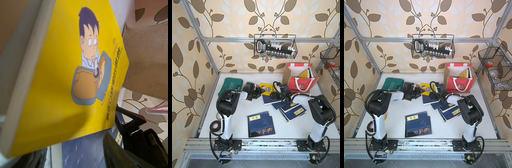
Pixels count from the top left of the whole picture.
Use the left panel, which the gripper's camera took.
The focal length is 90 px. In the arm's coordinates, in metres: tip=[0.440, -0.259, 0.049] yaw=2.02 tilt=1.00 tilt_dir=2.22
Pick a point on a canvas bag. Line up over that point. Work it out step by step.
Canvas bag: at (166, 58)
Spot straight below the gripper: (70, 134)
Error right in the picture ~ 0.266 m
Error up in the picture ~ 0.062 m
Picture right, in the arm's axes = (cos(yaw), sin(yaw)) = (cos(2.02), sin(2.02)) = (-0.434, 0.901)
Picture up, in the arm's axes = (-sin(yaw), cos(yaw)) = (-0.901, -0.434)
Move = error right * picture right + error up * picture up = 0.266 * (-0.434, 0.901) + 0.062 * (-0.901, -0.434) = (-0.171, 0.213) m
Goal = tip + move = (0.440, -0.259) + (-0.171, 0.213) = (0.269, -0.046) m
Length of the move = sqrt((-0.171)**2 + 0.213**2) = 0.273 m
Lined up before the move (within 0.02 m)? 0.273 >= 0.02, so no
